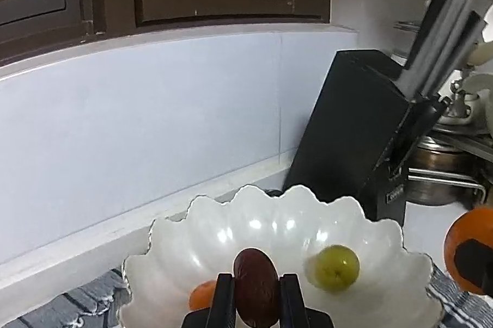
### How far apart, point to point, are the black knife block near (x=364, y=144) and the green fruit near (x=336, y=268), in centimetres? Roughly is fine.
14 cm

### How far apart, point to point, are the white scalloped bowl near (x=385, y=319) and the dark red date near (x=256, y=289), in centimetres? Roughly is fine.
23 cm

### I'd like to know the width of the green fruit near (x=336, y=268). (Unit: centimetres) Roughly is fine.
5 cm

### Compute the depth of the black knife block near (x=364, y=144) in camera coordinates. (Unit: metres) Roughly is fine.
0.35 m

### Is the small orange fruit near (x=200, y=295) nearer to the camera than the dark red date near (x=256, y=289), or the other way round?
the dark red date

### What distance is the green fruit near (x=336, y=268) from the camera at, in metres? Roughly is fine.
0.32 m

